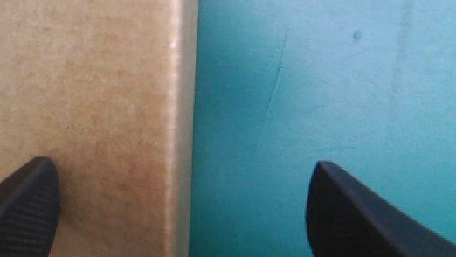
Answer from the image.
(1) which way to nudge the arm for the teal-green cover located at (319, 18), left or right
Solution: Right.
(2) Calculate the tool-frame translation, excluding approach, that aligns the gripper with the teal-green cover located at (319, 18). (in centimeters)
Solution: 6.4 centimeters to the right; 2.7 centimeters up.
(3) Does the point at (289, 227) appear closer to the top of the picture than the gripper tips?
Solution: No.
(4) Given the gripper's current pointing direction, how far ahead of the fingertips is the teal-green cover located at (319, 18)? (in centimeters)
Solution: 9.5 centimeters.
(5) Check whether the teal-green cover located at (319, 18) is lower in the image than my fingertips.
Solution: No.
